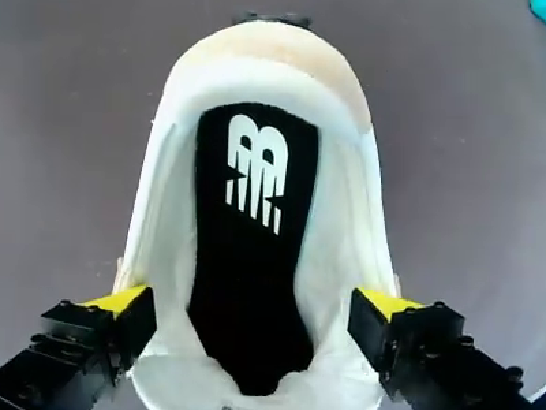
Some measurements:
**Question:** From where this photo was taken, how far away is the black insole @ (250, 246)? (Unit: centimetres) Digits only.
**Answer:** 14.8

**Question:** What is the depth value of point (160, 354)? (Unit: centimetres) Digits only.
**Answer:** 11.0

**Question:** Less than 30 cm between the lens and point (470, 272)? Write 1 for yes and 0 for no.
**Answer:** 1

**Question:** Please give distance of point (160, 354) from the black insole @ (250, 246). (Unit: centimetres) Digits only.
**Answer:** 7.1

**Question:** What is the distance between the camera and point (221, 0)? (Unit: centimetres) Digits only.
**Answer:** 14.3

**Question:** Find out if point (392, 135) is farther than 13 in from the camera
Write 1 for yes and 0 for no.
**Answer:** 0

